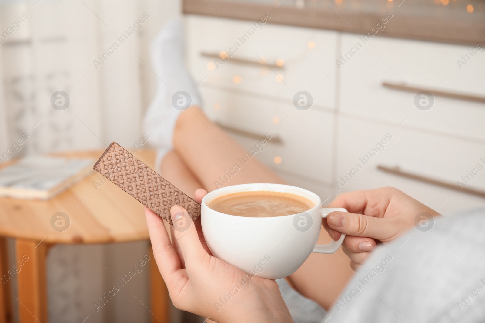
Of the surface at [422, 259] and the white ceramic cup, the one with the larger depth is the white ceramic cup.
The camera is separated from the surface at [413, 270] by 523mm.
The estimated depth of the surface at [366, 241] from the camera is 776mm.
The surface at [255, 254] is at a depth of 687mm.
The direct distance between the white ceramic cup located at [266, 234] and the surface at [422, 259] works out to 191mm.
